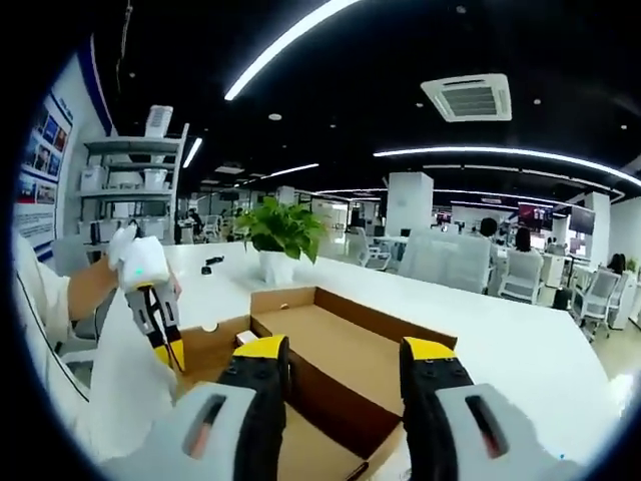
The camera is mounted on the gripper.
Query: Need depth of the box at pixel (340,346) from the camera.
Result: Depth: 277 millimetres.
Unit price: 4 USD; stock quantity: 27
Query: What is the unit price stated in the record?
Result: The stated unit price is 4 USD.
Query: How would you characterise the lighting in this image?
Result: The scene is brightly lit by long linear lights mounted on a dark ceiling.
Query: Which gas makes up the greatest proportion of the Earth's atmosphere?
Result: Nitrogen
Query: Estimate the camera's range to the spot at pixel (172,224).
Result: 1725 millimetres.
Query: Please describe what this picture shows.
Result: The picture shows a wide-angle view of an office in which black gripper fingers with yellow tips are positioned before an open brown cardboard box on a white table, with a potted plant behind it and another gripping device held by a person on the left.
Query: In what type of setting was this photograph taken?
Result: An open-plan office
